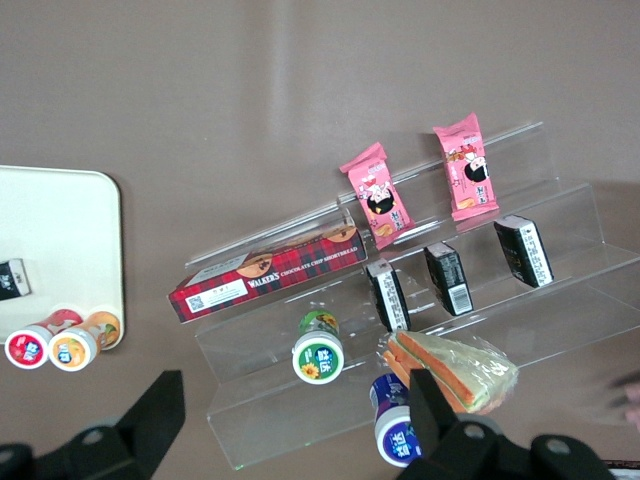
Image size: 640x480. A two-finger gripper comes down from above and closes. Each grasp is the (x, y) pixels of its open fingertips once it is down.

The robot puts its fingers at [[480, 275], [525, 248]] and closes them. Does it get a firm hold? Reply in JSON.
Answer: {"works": false, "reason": "finger_hits_object"}

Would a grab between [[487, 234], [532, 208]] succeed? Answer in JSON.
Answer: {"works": true}

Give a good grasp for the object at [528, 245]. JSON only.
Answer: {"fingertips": [[517, 286], [528, 212]]}

